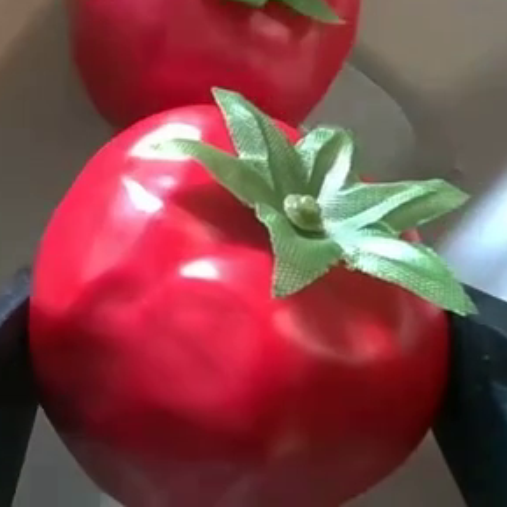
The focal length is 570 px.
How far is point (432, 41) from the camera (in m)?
0.14
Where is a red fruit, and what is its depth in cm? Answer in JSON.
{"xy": [172, 41], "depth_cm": 11.1}
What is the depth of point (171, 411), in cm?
7.3
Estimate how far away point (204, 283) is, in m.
0.07
